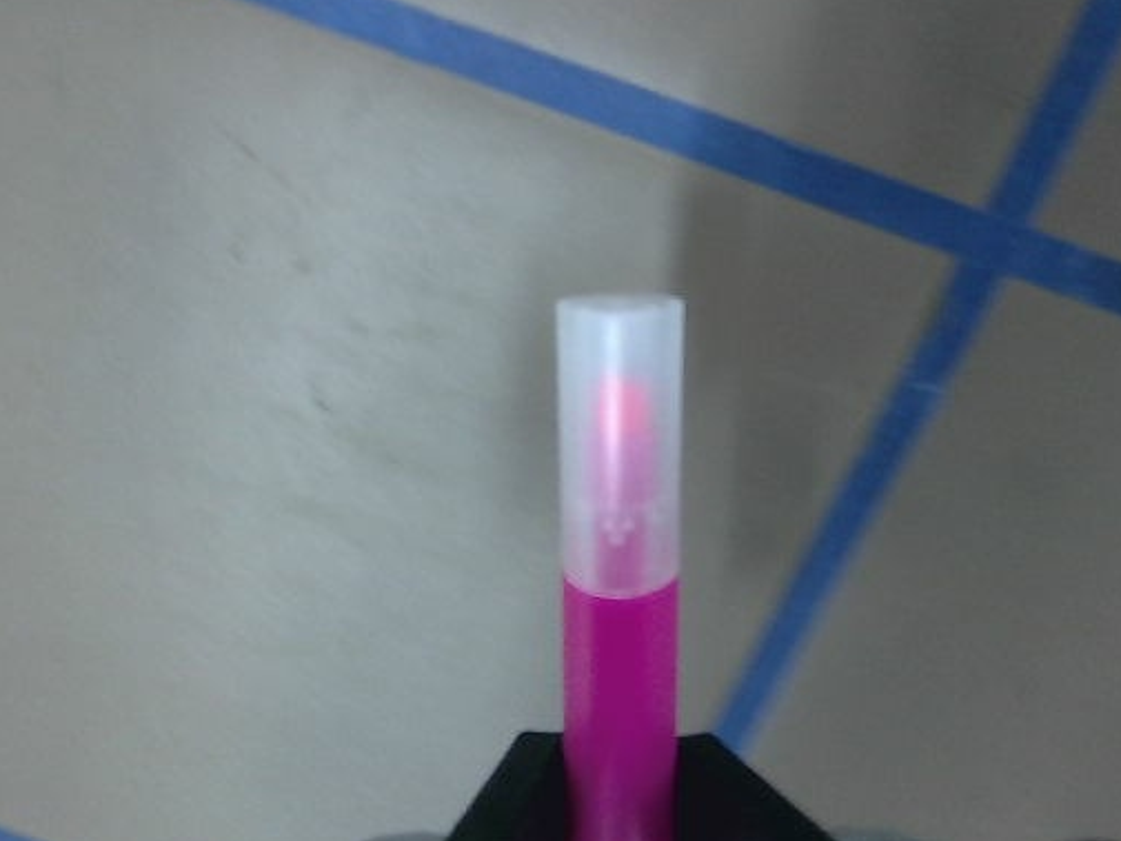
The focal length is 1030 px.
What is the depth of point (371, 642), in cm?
25.6
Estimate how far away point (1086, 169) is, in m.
0.206
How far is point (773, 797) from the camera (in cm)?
13.0
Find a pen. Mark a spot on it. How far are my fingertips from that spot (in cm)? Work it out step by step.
Where the fingertips would meet: pixel (614, 783), depth ≈ 16.0 cm
Pen: pixel (620, 342), depth ≈ 13.4 cm
Ahead = object depth - fingertip depth = 13.4 - 16.0 = -2.6 cm
Right of the fingertips ≈ -0.1 cm
Down from the fingertips ≈ -6.7 cm
Total distance = √(ahead² + right² + down²) = √((-2.6)² + (-0.1)² + (-6.7)²) = 7.2 cm
